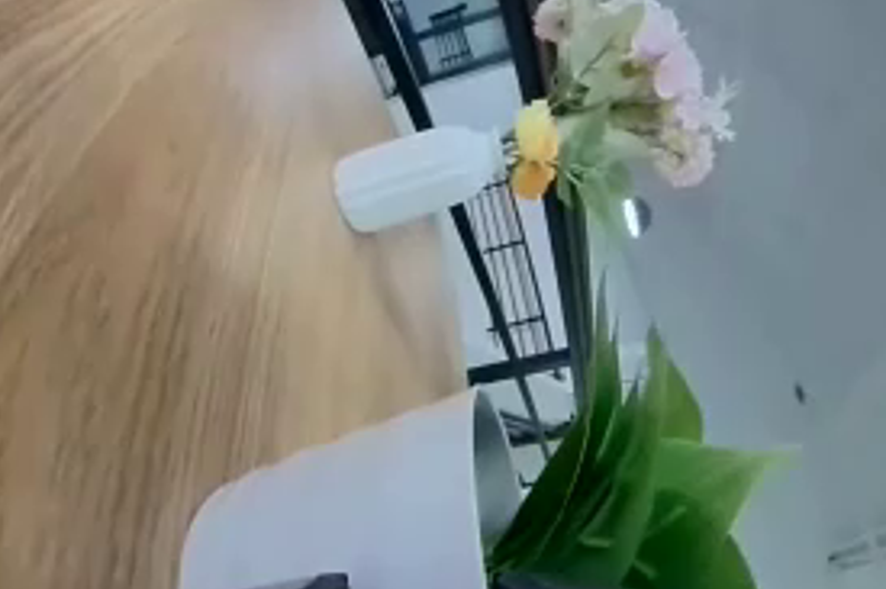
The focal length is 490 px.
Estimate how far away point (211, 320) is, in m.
0.18
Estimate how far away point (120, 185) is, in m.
0.14
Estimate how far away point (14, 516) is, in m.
0.09
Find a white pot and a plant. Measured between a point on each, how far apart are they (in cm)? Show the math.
White pot: at (426, 172), depth ≈ 33.5 cm
Plant: at (629, 98), depth ≈ 31.0 cm
Offset across the image ≈ 15.4 cm
Depth offset = 33.5 - 31.0 = 2.5 cm
Distance = √(offset across the image² + depth offset²) = √(15.4² + 2.5²) = 15.6 cm
